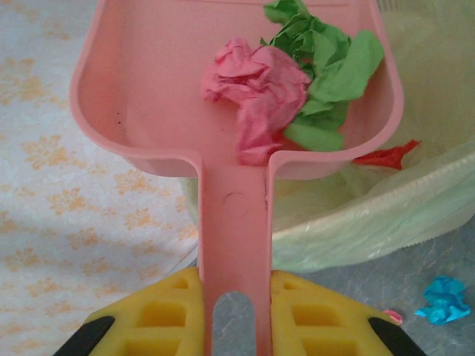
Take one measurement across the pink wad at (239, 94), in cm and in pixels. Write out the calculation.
True size ≈ 4.7 cm
Edges: (204, 75), (289, 122)
Size in pixels = √((289 − 204)² + (122 − 75)²) = 97 px
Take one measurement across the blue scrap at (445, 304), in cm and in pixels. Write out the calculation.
True size ≈ 5.8 cm
Edges: (437, 324), (457, 280)
Size in pixels = √((457 − 437)² + (324 − 280)²) = 48 px
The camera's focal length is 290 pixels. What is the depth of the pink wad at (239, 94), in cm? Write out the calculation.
Depth = focal length × true size / size in pixels = 290 × 4.7 / 97 = 14.1 cm
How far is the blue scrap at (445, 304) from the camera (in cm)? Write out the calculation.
Depth = focal length × true size / size in pixels = 290 × 5.8 / 48 = 35.0 cm
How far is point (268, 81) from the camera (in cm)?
12.9
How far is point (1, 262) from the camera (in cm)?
44.9
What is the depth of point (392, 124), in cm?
10.7
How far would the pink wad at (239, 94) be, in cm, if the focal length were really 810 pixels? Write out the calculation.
Depth = focal length × true size / size in pixels = 810 × 4.7 / 97 = 39.2 cm
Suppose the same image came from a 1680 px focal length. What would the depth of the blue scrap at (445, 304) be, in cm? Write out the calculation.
Depth = focal length × true size / size in pixels = 1680 × 5.8 / 48 = 203.0 cm
